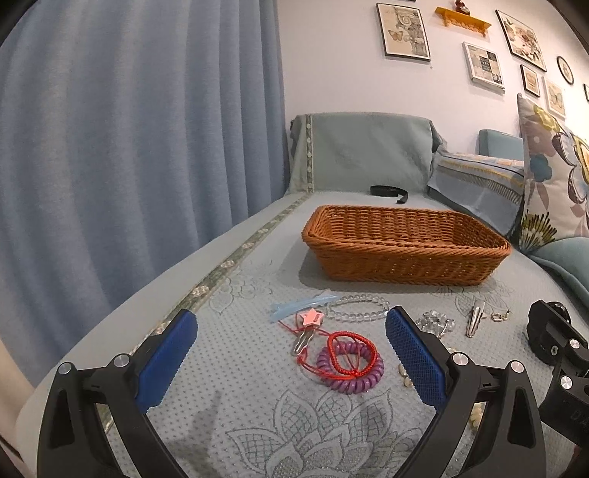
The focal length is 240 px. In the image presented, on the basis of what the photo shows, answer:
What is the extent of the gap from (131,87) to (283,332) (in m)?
0.53

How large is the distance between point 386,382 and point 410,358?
98mm

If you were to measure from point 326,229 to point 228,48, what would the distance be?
754 mm

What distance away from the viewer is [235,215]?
820 mm

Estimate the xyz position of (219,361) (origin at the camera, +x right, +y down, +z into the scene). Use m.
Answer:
(-0.067, 0.108, 0.181)

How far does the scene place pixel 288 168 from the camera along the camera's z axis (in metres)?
1.29

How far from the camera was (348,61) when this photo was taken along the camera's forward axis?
1121 millimetres

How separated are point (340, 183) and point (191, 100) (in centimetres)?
83.5

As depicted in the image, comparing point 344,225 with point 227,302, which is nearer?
point 227,302

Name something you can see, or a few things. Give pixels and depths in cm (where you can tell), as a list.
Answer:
- pink star clip [311, 319]: 21.8 cm
- curtain [119, 126]: 32.3 cm
- empty brown wicker basket [404, 244]
- purple coil hair tie [353, 385]
- clear bead bracelet [357, 307]

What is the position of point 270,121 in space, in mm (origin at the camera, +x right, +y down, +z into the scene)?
(-119, -601, 1093)

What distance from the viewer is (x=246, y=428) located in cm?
11.9

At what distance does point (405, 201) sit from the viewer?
2.651ft

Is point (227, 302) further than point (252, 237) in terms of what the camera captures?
No

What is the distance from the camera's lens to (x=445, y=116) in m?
1.09

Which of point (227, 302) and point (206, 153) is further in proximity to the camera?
point (206, 153)

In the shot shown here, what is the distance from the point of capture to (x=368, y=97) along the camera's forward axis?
3.866ft

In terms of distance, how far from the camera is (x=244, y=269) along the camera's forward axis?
0.36 meters
